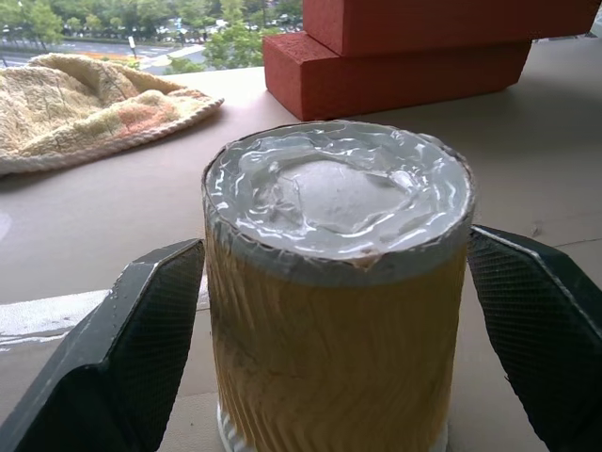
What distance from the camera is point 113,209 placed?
0.747ft

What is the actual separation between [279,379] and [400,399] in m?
0.025

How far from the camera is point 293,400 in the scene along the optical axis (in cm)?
7.5

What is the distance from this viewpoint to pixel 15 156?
0.247 meters

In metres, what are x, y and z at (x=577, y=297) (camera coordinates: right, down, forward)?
(0.047, 0.012, 0.063)

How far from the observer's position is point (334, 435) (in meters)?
0.077

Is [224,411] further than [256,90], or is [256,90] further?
[256,90]

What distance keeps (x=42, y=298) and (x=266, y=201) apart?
0.144 meters

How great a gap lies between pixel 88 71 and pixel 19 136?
0.345 ft

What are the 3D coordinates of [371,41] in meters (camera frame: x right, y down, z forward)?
(0.052, -0.139, 0.273)

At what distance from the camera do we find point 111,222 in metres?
0.217

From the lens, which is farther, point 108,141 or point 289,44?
point 289,44

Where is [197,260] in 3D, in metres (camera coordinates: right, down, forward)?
(-0.025, 0.008, 0.091)

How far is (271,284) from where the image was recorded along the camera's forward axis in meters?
0.066

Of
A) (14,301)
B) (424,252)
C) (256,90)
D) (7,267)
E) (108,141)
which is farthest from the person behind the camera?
(256,90)

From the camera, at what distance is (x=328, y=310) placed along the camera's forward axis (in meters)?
0.065

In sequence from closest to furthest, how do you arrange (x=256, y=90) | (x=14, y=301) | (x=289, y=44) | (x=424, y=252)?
1. (x=424, y=252)
2. (x=14, y=301)
3. (x=289, y=44)
4. (x=256, y=90)

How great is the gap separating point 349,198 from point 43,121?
291mm

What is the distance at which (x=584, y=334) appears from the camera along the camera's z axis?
0.059 meters

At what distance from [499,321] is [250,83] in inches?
15.05

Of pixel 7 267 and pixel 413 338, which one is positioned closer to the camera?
pixel 413 338

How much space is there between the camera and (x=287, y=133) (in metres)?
0.096

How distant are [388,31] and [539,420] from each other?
274mm
